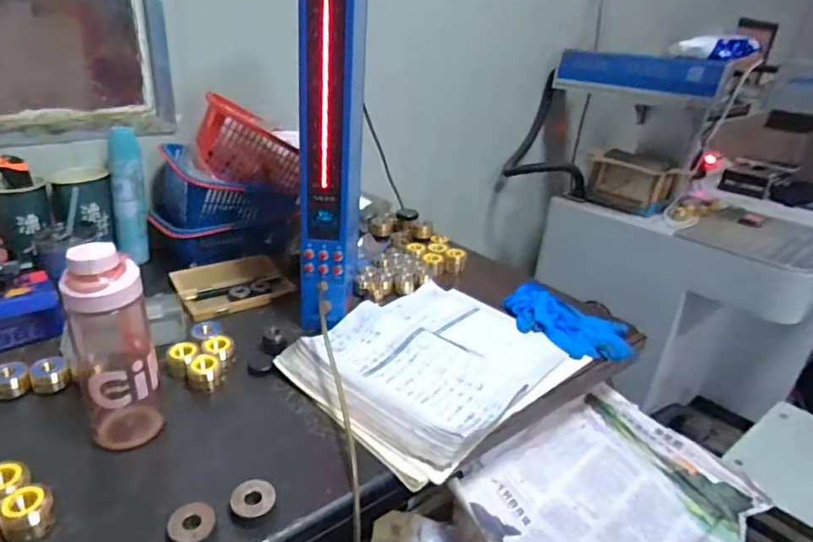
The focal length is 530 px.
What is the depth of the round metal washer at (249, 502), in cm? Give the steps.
Opposite edges: (229, 499), (276, 499)
Real span ≈ 4.4 cm
Apparent span = 276 − 229 = 47 px
Depth = focal length × real span / apparent span = 530 × 4.4 / 47 = 49.6 cm
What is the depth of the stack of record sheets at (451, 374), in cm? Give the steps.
Opposite edges: (273, 362), (589, 358)
Real span ≈ 41.8 cm
Apparent span = √((589 − 273)² + (362 − 358)²) = 316 px
Depth = focal length × real span / apparent span = 530 × 41.8 / 316 = 70.1 cm
